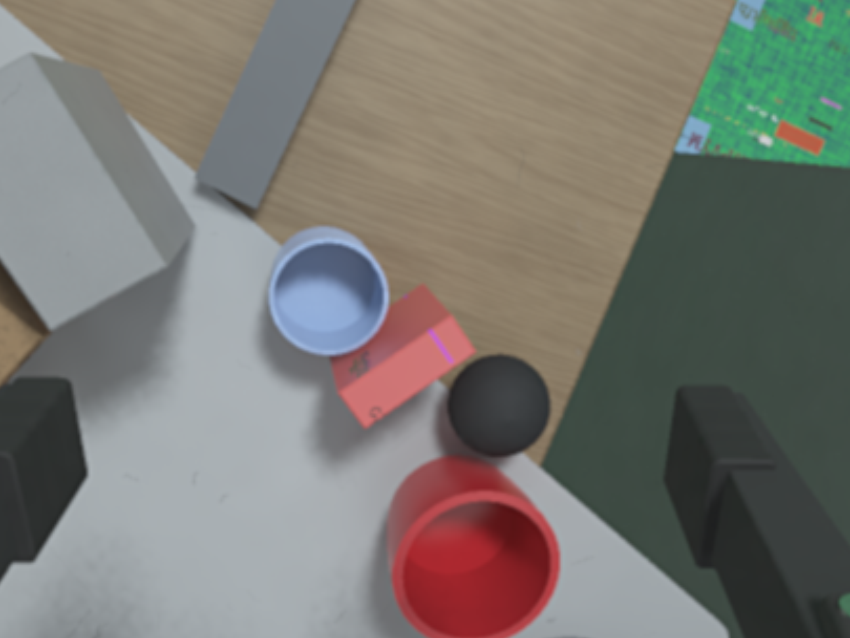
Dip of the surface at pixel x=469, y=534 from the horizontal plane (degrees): 0
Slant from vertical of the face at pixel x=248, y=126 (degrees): 90
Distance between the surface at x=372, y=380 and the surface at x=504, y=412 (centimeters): 6.3
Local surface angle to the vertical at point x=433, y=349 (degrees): 90
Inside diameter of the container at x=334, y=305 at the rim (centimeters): 4.0
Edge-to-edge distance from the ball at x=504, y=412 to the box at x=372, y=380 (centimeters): 1.8
